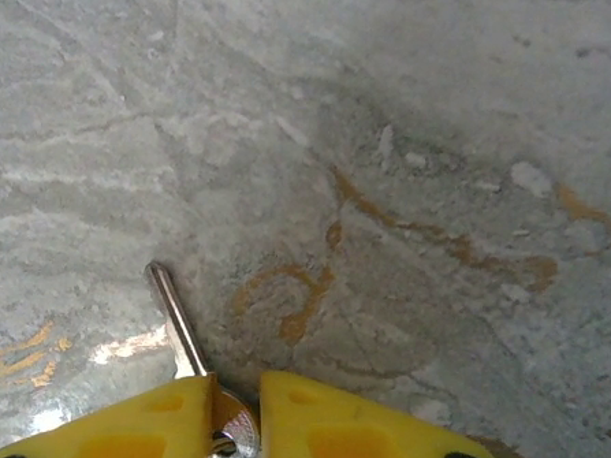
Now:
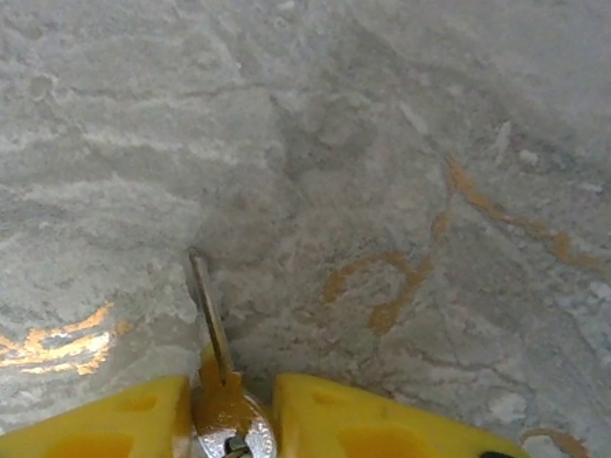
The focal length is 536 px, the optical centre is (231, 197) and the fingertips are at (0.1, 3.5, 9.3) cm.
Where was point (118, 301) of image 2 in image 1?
[56, 320]
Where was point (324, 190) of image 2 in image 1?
[218, 209]
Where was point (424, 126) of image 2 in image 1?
[304, 138]
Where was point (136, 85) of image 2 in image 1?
[39, 126]
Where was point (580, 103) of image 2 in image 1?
[462, 99]
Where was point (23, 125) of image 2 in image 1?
out of view
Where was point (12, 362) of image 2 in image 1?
out of view
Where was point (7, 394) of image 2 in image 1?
out of view
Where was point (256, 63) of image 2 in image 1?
[137, 94]
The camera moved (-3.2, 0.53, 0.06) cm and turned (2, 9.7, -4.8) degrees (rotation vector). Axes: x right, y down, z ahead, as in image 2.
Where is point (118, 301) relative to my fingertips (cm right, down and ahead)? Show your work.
Match in image 1: (56, 320)
Lens distortion: small
Corrected for the turn = (56, 320) rotated by (-2, -9.7, 4.8) degrees = (-65, 330)
Disparity in x = -65 - 118 = -183 px
Pixels from centre = -65 - 231 = -296 px
Depth = (focal length * move right - pixels from centre * move ahead) / disparity = (536 * (-3.2) - (-296) * 0.06) / (-183) = (-1715.2 - (-17.76)) / (-183) = -1697.44 / (-183) = 9.3 cm
Right of the camera = (x - centre x) * depth / focal length = (118 - 231) * 9.3 / 536 = -2.0 cm
Down from the camera = (y - centre y) * depth / focal length = (301 - 197) * 9.3 / 536 = 1.8 cm
From the fingertips = (right, down, depth) - fingertips = (-2.0, 1.8, 9.3) - (0.1, 3.5, 9.3) = (-2.1, -1.7, 0.0) cm
Between the fingers? maybe
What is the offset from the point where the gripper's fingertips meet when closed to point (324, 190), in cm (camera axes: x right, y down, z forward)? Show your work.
Match in image 1: (218, 209)
Lens distortion: small
Corrected for the turn = (218, 209) rotated by (-2, -9.7, 4.8) degrees = (124, 223)
Disparity in x = 124 - 324 = -200 px
Pixels from centre = 124 - 231 = -107 px
Depth = (focal length * move right - pixels from centre * move ahead) / disparity = (536 * (-3.2) - (-107) * 0.06) / (-200) = (-1715.2 - (-6.42)) / (-200) = -1708.78 / (-200) = 8.5 cm
Right of the camera = (x - centre x) * depth / focal length = (324 - 231) * 8.5 / 536 = 1.5 cm
Down from the camera = (y - centre y) * depth / focal length = (190 - 197) * 8.5 / 536 = -0.1 cm
From the fingertips = (right, down, depth) - fingertips = (1.5, -0.1, 8.5) - (0.1, 3.5, 9.3) = (1.4, -3.6, -0.8) cm
Between the fingers? no
